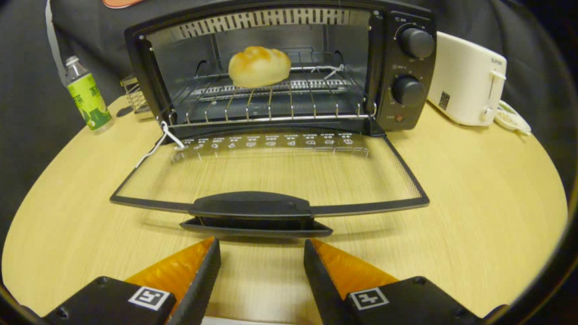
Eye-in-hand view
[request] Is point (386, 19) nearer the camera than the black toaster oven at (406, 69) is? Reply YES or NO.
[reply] YES
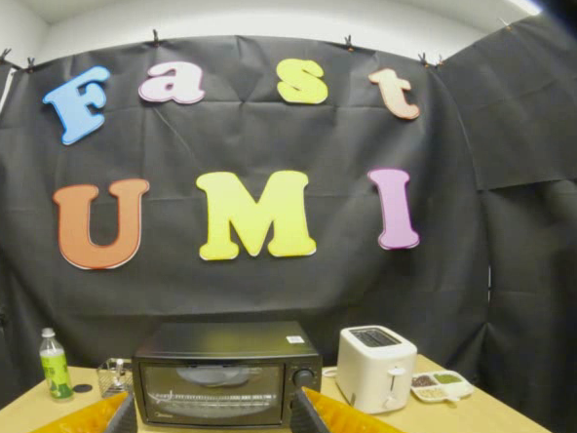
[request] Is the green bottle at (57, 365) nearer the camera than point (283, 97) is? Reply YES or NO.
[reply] YES
